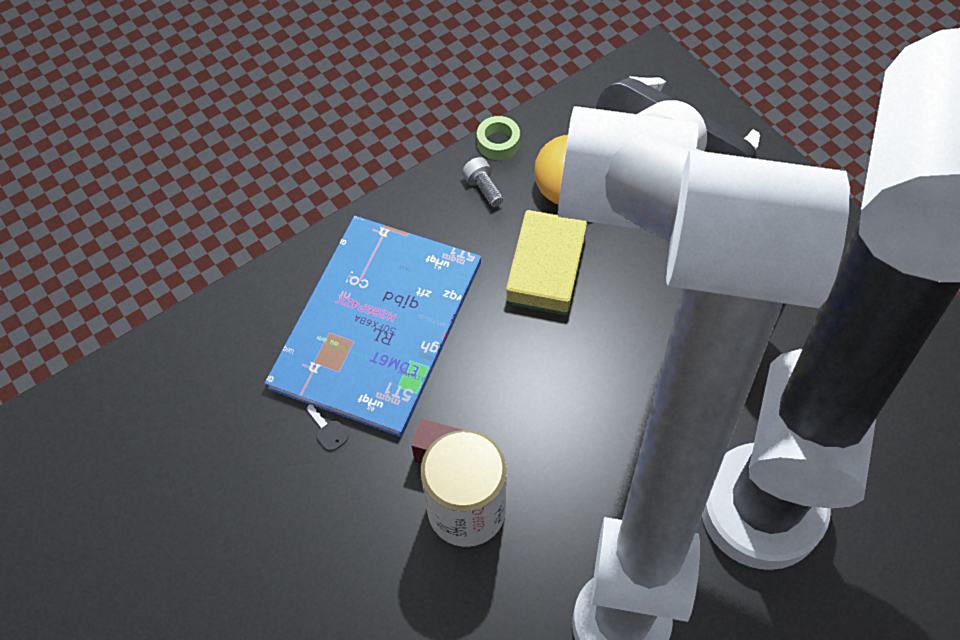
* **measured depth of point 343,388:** 1046 mm
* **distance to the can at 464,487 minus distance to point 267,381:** -158 mm
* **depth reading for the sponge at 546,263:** 1093 mm
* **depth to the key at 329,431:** 1036 mm
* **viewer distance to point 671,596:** 751 mm
